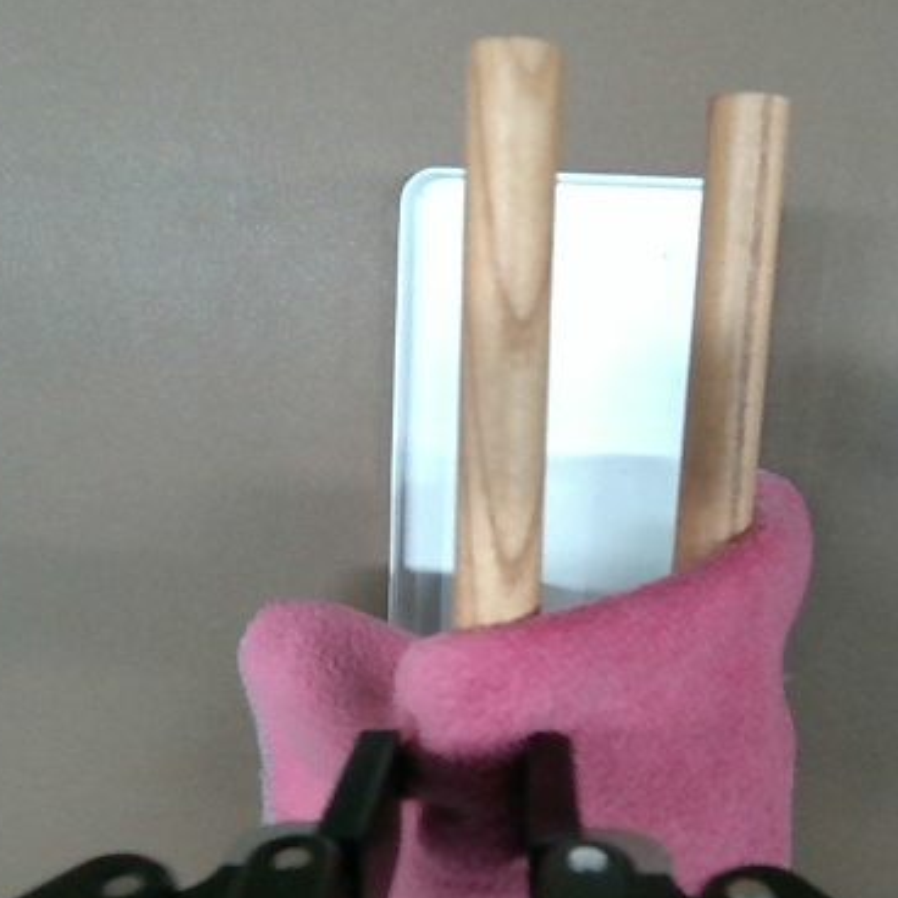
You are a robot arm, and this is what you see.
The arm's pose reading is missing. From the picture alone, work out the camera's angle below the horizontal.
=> 81 deg
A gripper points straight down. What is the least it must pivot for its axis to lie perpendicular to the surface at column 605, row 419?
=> 2 deg
